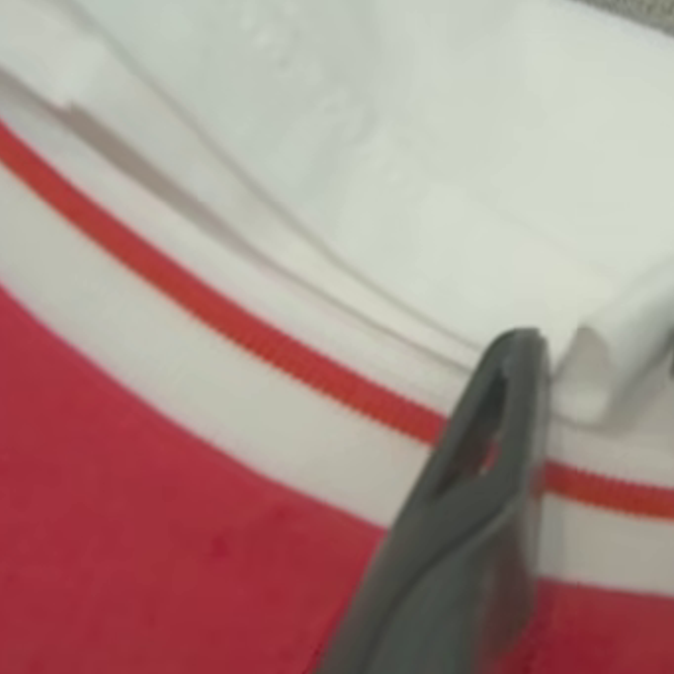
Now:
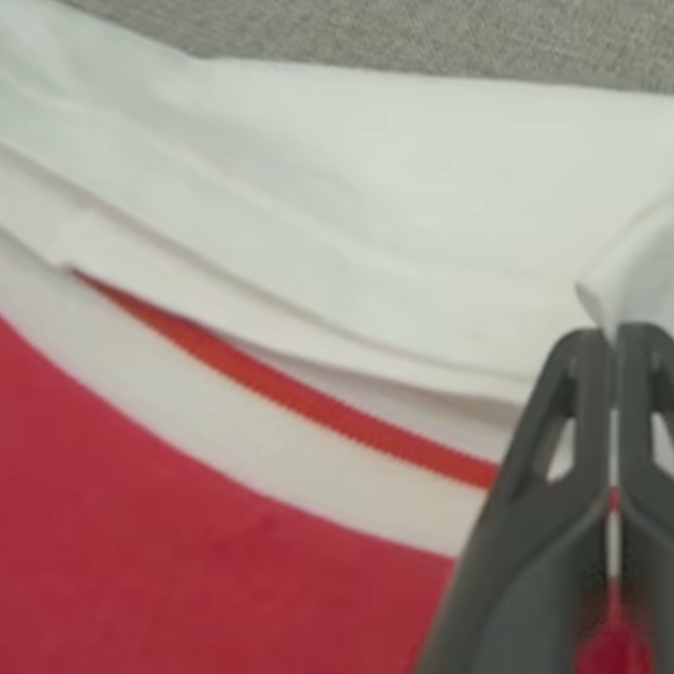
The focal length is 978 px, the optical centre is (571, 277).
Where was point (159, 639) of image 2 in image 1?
[146, 639]
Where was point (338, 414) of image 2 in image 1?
[357, 388]
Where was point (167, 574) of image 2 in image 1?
[157, 564]
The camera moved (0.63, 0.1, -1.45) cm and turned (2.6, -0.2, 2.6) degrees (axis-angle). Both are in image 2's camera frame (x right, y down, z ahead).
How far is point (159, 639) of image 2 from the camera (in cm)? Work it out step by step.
Same point in image 1: (146, 639)
Lens distortion: small
With the camera's turn undone = (146, 639) rotated by (-2.6, 0.2, -2.6) degrees = (160, 709)
Disparity in y = 709 − 639 = 70 px
Pixels from centre = 709 − 277 = 432 px
Depth = (focal length × move down − pixels from centre × move ahead) ÷ disparity = (978 × 0.1 − 432 × (-1.45)) ÷ 70 = (97.8 − (-626.4)) ÷ 70 = 724.2 ÷ 70 = 10.3 cm
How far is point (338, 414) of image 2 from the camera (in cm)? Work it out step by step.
Same point in image 1: (357, 388)
Lens distortion: small
With the camera's turn undone = (357, 388) rotated by (-2.6, 0.2, -2.6) degrees = (366, 443)
Disparity in y = 443 − 414 = 29 px
Pixels from centre = 443 − 277 = 166 px
Depth = (focal length × move down − pixels from centre × move ahead) ÷ disparity = (978 × 0.1 − 166 × (-1.45)) ÷ 29 = (97.8 − (-240.7)) ÷ 29 = 338.5 ÷ 29 = 11.7 cm
